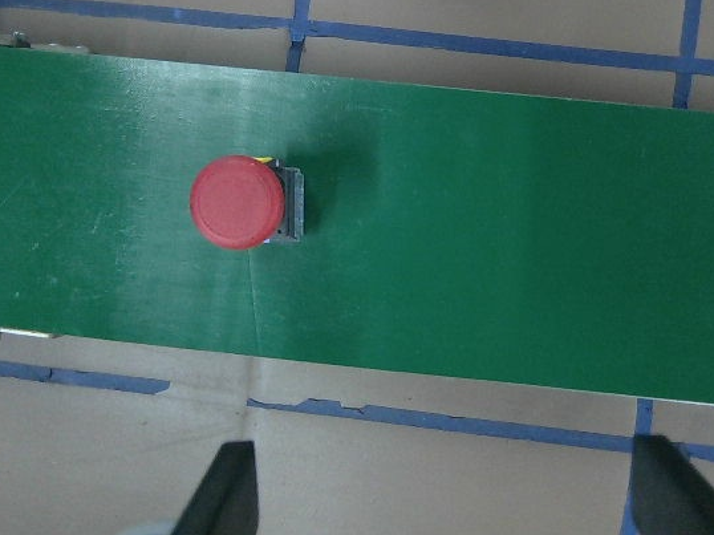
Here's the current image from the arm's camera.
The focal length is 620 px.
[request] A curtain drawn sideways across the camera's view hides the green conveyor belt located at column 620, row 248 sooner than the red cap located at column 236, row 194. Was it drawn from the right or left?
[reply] Right.
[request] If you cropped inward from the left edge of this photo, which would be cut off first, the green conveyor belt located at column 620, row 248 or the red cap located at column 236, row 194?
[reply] The red cap.
